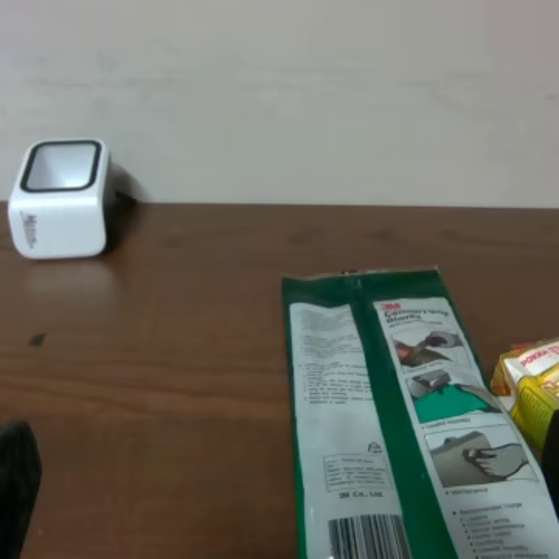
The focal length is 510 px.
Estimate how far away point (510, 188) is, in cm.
60.5
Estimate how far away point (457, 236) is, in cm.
54.9
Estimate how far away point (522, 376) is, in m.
0.31
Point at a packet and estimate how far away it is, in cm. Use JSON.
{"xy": [421, 488], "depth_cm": 26.1}
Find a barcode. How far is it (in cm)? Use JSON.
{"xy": [367, 536], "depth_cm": 23.9}
